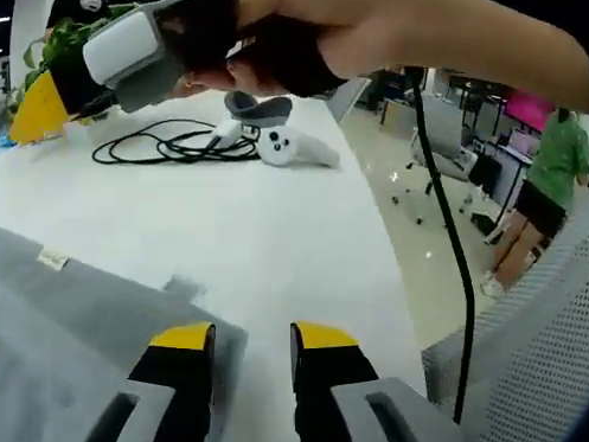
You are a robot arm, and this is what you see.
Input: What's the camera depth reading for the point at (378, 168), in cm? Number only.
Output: 292.8
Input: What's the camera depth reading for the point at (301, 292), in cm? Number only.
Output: 18.9
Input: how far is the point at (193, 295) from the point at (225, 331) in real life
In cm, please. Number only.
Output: 3.7
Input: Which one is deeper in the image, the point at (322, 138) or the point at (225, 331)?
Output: point at (322, 138)
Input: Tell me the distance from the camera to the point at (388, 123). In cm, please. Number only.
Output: 513.9
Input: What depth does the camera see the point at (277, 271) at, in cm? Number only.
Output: 20.2
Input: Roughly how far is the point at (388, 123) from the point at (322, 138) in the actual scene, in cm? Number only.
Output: 539.0
